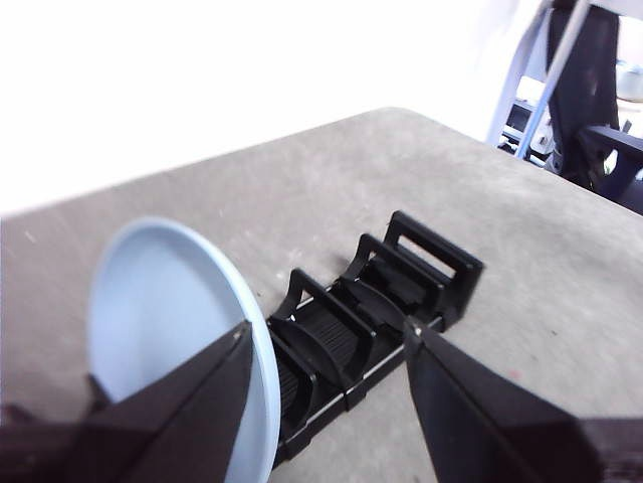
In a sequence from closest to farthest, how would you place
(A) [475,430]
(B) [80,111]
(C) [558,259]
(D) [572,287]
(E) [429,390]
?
(A) [475,430] → (E) [429,390] → (B) [80,111] → (D) [572,287] → (C) [558,259]

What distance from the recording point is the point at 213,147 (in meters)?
0.705

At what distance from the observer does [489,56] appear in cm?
119.5

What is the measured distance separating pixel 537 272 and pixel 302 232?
0.304 m

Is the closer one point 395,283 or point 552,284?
point 395,283

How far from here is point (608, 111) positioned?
136.0cm

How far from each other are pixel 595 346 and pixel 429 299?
20.7 centimetres

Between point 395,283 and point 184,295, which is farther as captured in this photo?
point 395,283

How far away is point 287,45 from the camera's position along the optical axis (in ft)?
2.310

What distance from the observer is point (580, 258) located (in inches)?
24.45

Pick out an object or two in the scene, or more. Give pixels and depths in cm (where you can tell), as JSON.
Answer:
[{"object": "blue plate", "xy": [161, 302], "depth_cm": 31.9}, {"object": "rack", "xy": [421, 251]}]

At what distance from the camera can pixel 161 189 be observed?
61.9 centimetres

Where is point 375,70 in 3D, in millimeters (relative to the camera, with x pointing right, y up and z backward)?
(89, 333, -888)

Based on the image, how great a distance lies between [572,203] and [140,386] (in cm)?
68.4

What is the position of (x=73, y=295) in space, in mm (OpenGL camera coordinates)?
(-256, -53, -459)

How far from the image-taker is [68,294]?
18.08 inches

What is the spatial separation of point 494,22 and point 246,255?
3.104ft

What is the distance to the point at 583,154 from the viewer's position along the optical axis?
131.7cm
